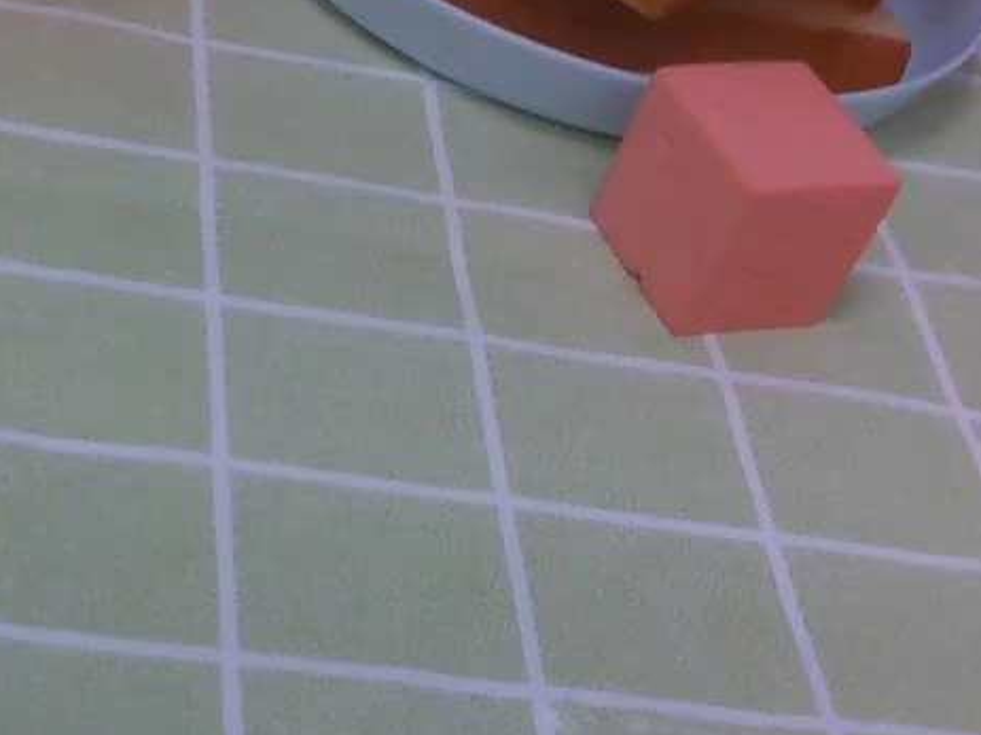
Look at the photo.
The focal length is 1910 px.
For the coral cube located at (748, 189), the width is 0.047 m.
